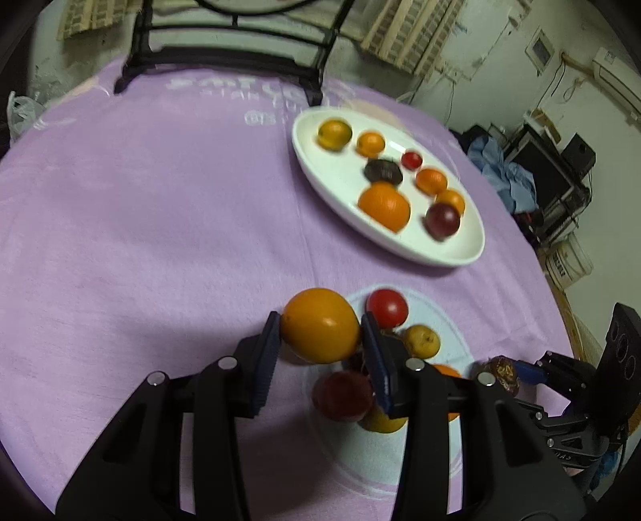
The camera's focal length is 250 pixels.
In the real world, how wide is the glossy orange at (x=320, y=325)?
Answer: About 3.6 centimetres.
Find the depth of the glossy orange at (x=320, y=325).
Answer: About 9.9 centimetres.
